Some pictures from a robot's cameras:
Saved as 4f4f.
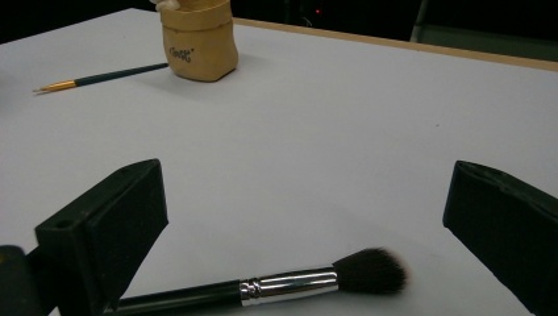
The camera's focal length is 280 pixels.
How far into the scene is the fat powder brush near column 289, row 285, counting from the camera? 0.133 meters
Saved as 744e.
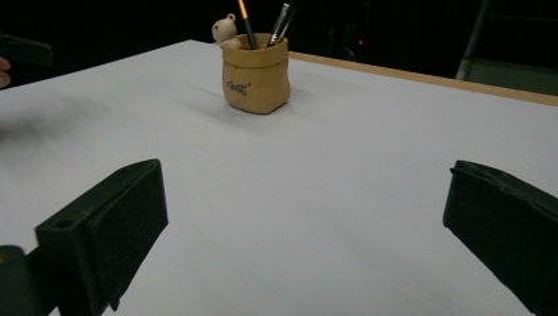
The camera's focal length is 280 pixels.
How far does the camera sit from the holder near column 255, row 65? 0.308 meters
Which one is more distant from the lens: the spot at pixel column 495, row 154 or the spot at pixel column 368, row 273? The spot at pixel column 495, row 154
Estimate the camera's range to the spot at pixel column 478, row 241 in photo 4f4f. 0.078 meters
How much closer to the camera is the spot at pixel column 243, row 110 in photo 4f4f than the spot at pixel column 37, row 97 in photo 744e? 0.153 meters
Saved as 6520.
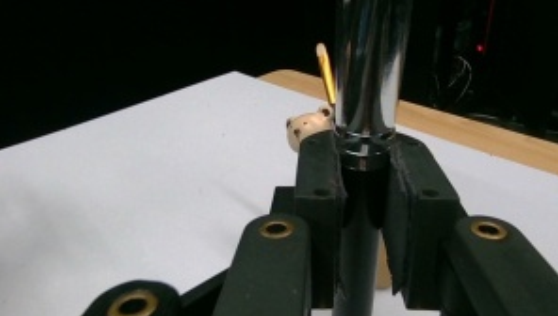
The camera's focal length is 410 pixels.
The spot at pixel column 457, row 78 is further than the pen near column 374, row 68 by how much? 1.767 meters
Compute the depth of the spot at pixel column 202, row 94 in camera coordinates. 0.554 meters
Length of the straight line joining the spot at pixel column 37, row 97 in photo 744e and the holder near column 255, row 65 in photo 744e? 0.361 meters
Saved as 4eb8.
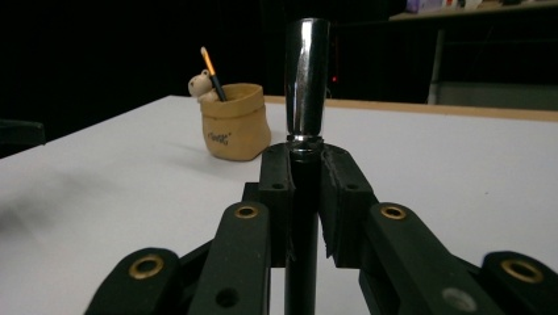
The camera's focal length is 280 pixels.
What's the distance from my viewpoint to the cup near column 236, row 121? 0.319 meters
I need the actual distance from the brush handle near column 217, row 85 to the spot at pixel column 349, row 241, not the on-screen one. 0.303 meters
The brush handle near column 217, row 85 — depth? 0.343 meters
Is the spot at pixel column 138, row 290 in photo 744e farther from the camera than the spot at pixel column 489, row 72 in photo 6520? No
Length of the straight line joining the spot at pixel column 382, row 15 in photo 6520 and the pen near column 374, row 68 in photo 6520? 0.010 meters
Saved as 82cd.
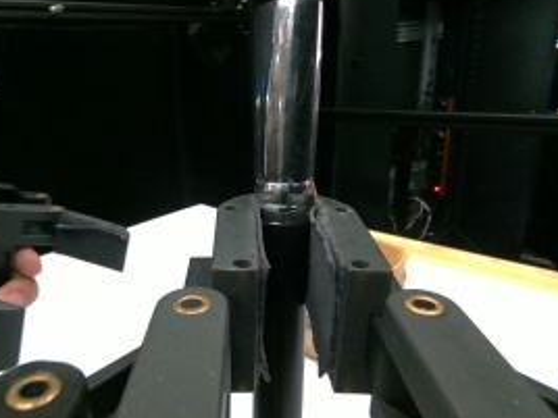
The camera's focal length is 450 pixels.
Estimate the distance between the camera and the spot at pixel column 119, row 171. 1.215 meters
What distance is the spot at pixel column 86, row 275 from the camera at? 0.468 meters
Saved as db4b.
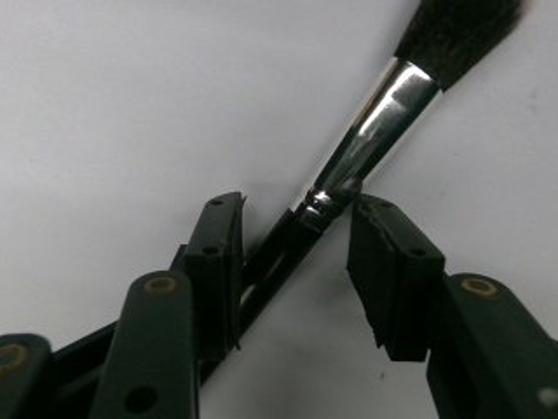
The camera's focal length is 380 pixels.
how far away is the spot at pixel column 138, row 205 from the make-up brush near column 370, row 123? 0.070 meters
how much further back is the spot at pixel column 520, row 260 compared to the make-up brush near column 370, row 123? 0.024 meters
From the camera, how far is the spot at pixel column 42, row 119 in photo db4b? 0.109 meters
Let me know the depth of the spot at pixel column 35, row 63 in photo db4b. 0.106 meters
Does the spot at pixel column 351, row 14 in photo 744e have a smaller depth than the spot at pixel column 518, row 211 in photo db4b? No
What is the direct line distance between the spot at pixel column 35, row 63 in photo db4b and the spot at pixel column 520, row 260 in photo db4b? 0.152 meters
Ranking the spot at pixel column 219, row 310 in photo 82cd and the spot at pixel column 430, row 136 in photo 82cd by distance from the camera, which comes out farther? The spot at pixel column 430, row 136 in photo 82cd
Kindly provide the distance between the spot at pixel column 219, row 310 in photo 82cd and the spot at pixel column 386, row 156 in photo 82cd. 1.755 meters
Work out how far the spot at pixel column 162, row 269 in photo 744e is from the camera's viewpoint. 0.179 meters
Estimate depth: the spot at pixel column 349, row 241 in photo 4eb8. 0.076 meters
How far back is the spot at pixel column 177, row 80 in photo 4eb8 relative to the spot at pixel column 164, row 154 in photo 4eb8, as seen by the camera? 0.984 meters
